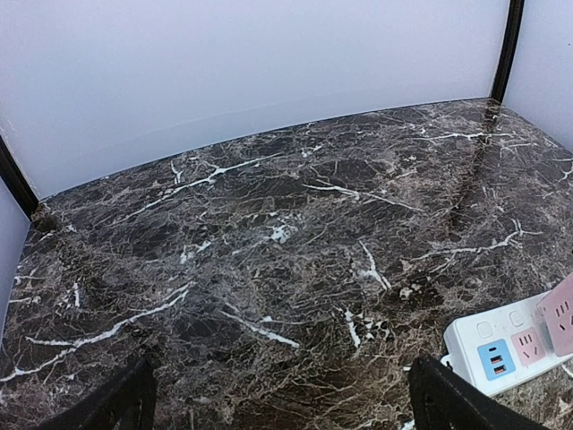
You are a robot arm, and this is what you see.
### Determine the distance from the point at (51, 321) to the point at (175, 193). I need it in centimetres.
Approx. 25.2 centimeters

### Depth comparison between the point at (321, 388) and the point at (51, 321): which is farther?
The point at (51, 321)

### For this image, determine the depth of the point at (209, 194). I need it in centimetres.
Approx. 42.7 centimeters

### At what distance from the camera does the point at (421, 270) appear, in centimetres?
Approx. 31.1 centimeters

### Find the distance between the point at (374, 219) and the point at (209, 194). I need it in centimetres.
Approx. 22.8 centimeters

### Is the point at (374, 219) more than 78 centimeters from where the picture was taken? Return a boolean.
False

### Could you estimate how far the point at (175, 193) is from the camera, in centimetres?
Approx. 43.7 centimeters

